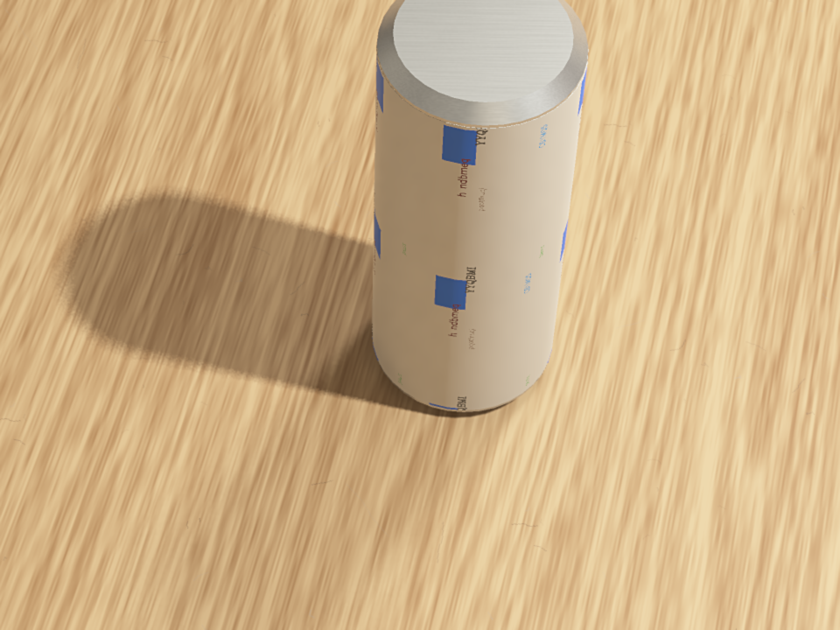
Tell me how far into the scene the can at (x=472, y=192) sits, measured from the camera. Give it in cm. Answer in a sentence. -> It's roughly 58.6 cm from the lens.
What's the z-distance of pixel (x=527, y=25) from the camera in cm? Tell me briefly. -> Looks like 57.9 cm.
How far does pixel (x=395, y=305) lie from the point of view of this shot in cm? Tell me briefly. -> Somewhere near 64.0 cm.
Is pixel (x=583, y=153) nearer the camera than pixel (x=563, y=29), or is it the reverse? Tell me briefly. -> Going with pixel (x=563, y=29).
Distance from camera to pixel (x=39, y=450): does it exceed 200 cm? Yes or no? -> no
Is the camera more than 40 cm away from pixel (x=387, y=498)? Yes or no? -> yes
